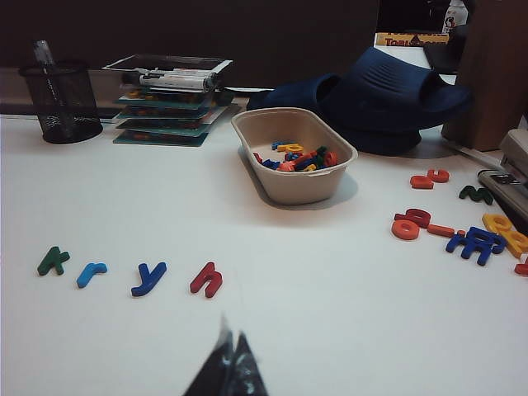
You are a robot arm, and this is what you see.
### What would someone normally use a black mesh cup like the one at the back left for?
It is normally used for holding pens and pencils.

### Operator check: the beige tray at <294, 186> left or right of TCP?
right

### Along the tool's pointing axis, how far past the tip is the beige tray at <294, 186>? (in cm)
26.3

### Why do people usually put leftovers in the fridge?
Keeping leftovers cold slows the growth of bacteria, so the food stays safe to eat for longer.

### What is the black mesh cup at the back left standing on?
The black mesh cup is standing on the white table.

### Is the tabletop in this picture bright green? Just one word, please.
No

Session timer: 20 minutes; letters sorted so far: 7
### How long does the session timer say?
The session timer says 20 minutes.

